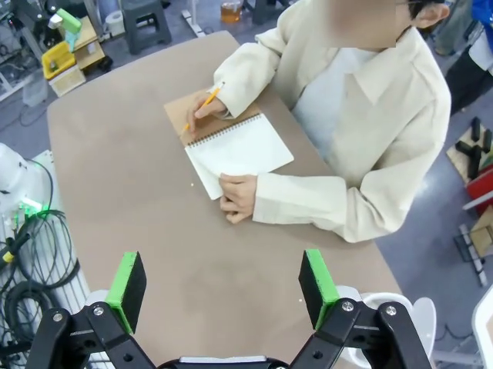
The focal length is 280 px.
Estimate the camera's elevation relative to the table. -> 55.7 cm
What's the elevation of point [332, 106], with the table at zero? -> 8.8 cm
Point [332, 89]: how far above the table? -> 12.0 cm
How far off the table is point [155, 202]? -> 0.0 cm
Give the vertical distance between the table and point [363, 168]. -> 7.2 cm
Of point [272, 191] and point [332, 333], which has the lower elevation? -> point [272, 191]
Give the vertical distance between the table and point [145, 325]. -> 0.0 cm
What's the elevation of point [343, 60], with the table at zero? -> 19.2 cm
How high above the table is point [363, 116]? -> 15.7 cm
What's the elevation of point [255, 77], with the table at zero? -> 5.5 cm
